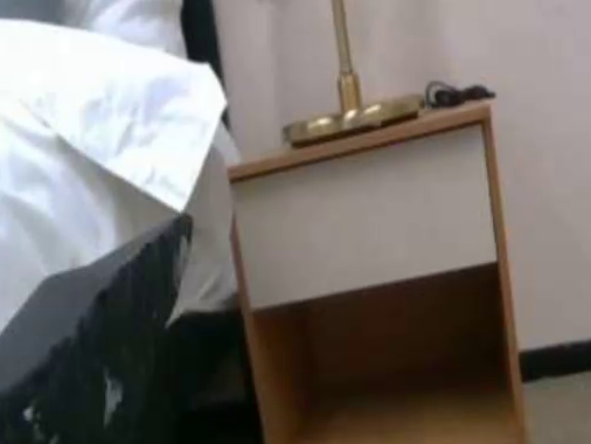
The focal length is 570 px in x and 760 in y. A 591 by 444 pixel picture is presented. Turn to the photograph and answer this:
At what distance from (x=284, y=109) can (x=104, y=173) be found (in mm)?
578

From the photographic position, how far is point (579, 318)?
102.3 cm

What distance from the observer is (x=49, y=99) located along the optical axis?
568mm

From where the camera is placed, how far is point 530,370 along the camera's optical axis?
1050 millimetres

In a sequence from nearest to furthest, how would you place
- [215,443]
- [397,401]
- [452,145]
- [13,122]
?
[13,122] < [452,145] < [397,401] < [215,443]

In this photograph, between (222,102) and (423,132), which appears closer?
(222,102)

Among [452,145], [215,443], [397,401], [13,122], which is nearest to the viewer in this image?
[13,122]

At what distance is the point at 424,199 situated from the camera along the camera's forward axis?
75.3cm

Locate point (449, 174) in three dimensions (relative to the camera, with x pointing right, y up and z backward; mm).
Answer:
(206, 47, -741)

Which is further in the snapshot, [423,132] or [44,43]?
[423,132]

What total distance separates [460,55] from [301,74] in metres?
0.303

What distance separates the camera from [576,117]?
98.2 cm

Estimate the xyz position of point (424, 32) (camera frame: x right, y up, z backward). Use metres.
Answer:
(0.240, 0.264, -1.036)

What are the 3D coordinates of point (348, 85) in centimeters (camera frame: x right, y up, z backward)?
(8.5, 15.9, -89.0)

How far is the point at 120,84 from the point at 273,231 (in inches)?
11.51

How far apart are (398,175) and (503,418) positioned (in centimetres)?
33.1

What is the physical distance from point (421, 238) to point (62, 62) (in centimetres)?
45.3

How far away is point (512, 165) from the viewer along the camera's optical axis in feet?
3.358

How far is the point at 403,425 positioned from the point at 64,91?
0.610 m

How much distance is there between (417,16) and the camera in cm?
103.6

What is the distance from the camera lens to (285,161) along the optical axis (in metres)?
0.792

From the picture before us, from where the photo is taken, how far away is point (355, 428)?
37.00 inches

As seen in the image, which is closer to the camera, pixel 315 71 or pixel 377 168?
pixel 377 168
